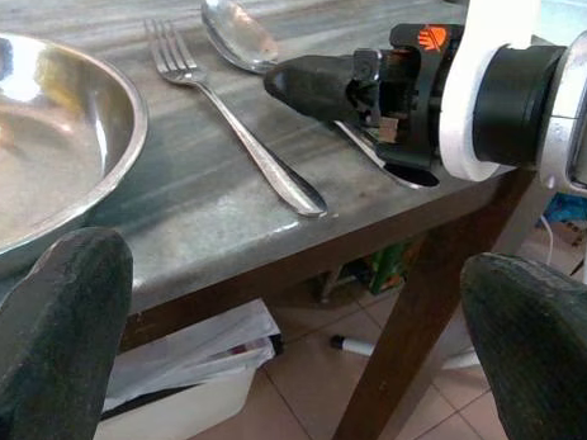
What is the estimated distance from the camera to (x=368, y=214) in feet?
0.796

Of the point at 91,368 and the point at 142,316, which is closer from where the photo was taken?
the point at 91,368

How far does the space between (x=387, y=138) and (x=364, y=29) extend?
0.635 ft

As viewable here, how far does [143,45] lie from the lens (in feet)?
1.067

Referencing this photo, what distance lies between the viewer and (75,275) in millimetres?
77

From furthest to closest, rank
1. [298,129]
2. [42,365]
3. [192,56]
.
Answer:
[192,56], [298,129], [42,365]

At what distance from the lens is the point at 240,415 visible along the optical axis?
2.964ft

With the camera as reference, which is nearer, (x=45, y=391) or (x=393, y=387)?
(x=45, y=391)

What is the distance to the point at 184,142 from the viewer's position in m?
0.249

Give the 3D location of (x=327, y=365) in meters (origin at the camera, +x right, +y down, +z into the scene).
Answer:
(0.066, 0.283, 1.005)

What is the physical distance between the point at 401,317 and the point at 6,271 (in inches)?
18.74

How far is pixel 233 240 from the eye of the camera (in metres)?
0.207

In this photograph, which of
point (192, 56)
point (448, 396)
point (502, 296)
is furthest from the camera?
point (448, 396)

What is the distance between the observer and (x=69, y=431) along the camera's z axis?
0.231ft

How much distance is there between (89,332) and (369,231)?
18.8 cm

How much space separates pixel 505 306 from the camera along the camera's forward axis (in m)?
0.088

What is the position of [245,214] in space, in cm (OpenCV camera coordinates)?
(-2.0, -0.2, 21.8)

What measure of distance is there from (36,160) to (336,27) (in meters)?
0.260

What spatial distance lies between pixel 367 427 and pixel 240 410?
271 mm

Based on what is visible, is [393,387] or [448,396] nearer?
[393,387]

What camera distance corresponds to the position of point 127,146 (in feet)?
0.678

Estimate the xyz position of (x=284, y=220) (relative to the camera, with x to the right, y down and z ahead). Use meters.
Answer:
(-0.004, 0.000, 0.219)

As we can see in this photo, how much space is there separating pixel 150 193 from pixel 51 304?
0.154 m
